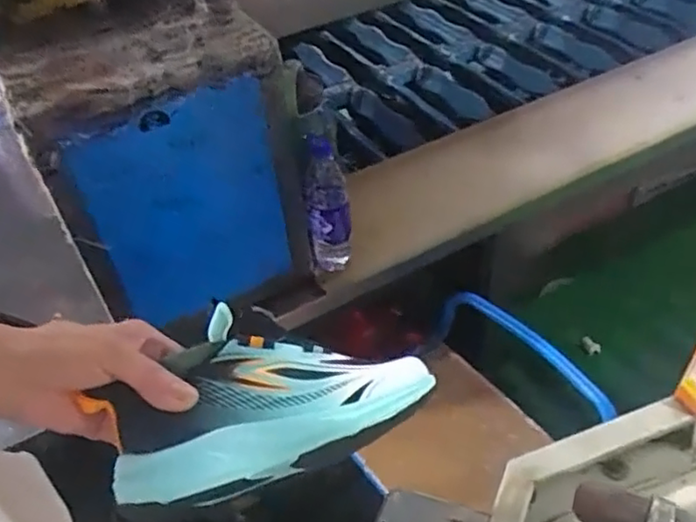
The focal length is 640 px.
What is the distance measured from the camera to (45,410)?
1.311 ft

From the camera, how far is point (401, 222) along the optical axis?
45.36 inches

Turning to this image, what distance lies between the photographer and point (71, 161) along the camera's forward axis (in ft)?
2.32

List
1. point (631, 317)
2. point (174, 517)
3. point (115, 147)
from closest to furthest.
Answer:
point (115, 147) → point (174, 517) → point (631, 317)

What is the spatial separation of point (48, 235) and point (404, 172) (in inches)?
44.18

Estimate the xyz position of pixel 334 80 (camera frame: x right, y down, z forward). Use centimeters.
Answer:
(-3.2, -44.1, 155.4)

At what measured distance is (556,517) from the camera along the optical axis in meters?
0.67

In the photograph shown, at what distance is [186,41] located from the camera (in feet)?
2.56

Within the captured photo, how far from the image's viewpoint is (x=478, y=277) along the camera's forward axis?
4.239ft

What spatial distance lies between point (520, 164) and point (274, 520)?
941 millimetres

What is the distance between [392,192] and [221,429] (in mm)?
837

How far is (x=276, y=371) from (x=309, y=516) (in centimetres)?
113.9

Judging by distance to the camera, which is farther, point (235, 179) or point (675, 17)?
point (675, 17)

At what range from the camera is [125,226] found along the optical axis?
0.80 m

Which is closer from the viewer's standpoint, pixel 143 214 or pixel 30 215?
pixel 143 214

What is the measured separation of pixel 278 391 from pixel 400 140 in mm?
1098

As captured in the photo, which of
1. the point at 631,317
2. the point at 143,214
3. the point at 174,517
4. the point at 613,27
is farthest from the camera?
the point at 631,317

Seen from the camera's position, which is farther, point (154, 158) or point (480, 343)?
point (480, 343)

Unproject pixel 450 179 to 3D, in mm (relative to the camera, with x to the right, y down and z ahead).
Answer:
(190, -150, 1179)

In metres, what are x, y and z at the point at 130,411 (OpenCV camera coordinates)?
(-0.137, 0.094, 0.400)

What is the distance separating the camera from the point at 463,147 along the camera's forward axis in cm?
121.7

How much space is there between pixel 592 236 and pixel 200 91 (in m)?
1.50

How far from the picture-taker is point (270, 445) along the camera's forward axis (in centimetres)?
39.8
